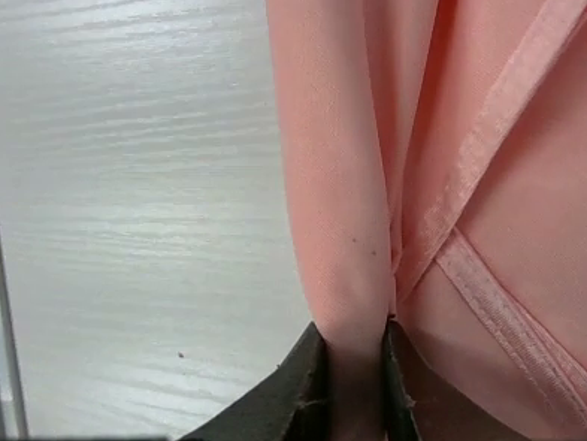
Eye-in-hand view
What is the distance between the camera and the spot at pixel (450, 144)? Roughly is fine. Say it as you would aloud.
thirteen centimetres
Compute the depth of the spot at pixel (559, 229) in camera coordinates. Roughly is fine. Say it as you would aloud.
twelve centimetres
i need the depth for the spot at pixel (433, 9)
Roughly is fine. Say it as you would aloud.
thirteen centimetres
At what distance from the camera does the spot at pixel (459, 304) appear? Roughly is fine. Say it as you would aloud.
fourteen centimetres
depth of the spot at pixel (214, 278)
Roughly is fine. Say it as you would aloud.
eighteen centimetres
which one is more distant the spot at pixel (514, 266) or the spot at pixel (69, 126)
the spot at pixel (69, 126)
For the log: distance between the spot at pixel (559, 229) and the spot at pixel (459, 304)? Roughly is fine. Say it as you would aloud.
three centimetres
